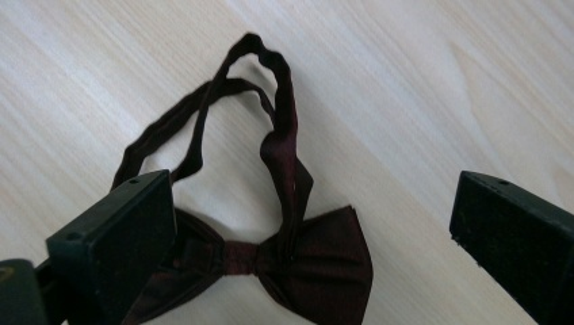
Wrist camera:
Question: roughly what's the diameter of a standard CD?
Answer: about 12 cm

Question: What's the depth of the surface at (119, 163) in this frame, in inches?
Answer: 5.8

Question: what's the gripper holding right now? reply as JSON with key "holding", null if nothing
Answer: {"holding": null}

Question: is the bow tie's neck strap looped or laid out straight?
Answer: The neck strap is looped and a bit twisted.

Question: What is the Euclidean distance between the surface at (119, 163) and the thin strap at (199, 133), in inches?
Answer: 1.7

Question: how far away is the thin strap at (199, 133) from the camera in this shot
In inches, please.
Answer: 5.8

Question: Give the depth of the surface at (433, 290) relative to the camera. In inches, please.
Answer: 6.1

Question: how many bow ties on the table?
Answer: just one

